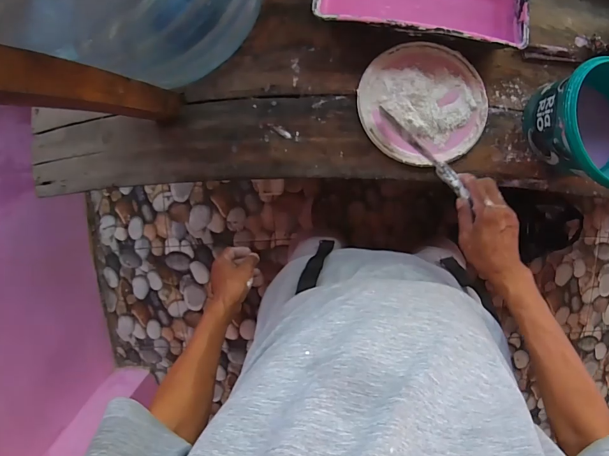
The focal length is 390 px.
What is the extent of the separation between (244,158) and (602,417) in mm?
565

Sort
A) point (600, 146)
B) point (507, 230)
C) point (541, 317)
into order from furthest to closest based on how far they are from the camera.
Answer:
1. point (600, 146)
2. point (507, 230)
3. point (541, 317)

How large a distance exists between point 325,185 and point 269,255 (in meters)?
0.313

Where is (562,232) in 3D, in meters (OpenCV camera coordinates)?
(0.759, -0.011, 0.990)

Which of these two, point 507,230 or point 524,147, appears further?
point 524,147

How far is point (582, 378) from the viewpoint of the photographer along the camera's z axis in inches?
12.28

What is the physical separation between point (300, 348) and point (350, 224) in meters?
1.006

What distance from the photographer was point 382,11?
49.4 cm

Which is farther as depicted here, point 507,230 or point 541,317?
point 507,230

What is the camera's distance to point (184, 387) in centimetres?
39.5

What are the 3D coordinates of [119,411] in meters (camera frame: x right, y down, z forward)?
(-0.157, 0.139, 0.269)

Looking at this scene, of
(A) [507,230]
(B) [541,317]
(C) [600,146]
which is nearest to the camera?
(B) [541,317]

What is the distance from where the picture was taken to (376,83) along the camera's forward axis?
0.518m

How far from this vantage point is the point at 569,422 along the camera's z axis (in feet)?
0.972

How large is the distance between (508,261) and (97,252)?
4.798ft

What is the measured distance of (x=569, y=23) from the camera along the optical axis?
46.6 centimetres

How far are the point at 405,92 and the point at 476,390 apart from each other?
398 mm

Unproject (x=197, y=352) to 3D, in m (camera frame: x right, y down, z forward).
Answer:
(-0.131, 0.141, 0.437)

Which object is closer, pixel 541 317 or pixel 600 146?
pixel 541 317

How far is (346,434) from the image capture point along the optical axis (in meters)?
0.206

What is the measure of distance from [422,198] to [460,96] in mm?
713

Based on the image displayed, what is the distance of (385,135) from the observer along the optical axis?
0.531m

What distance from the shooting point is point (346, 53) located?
20.63 inches
